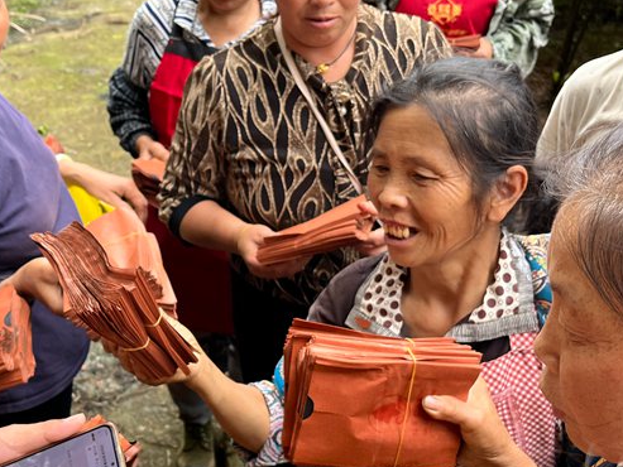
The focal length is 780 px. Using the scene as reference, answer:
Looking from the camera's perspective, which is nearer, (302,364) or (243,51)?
(302,364)

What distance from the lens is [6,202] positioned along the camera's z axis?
2.01 meters

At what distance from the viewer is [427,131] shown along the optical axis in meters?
1.75

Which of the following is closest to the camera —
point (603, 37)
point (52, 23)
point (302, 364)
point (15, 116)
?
point (302, 364)

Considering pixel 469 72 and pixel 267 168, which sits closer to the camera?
pixel 469 72

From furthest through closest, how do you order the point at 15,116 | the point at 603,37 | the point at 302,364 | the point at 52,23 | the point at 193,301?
the point at 52,23
the point at 603,37
the point at 193,301
the point at 15,116
the point at 302,364

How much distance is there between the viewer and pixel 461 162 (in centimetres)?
174

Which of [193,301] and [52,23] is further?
[52,23]

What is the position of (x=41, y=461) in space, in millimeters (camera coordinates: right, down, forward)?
(-541, 457, 1502)

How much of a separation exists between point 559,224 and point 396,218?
1.94 ft

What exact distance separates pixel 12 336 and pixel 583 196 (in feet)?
3.99

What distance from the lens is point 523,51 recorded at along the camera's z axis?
11.5 ft

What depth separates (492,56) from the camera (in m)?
3.33

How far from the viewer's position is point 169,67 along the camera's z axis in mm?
2931

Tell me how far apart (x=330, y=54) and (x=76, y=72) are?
4621 millimetres

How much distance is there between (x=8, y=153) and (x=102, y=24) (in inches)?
225

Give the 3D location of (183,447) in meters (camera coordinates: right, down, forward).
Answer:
(-0.51, 0.86, 3.05)

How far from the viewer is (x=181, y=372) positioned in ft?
5.54

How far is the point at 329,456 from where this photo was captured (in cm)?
146

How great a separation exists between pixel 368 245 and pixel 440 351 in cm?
66

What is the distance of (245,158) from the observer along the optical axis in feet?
7.41

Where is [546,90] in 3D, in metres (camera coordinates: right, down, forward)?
(1.63, -1.00, 5.72)

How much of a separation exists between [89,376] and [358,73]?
2013 millimetres
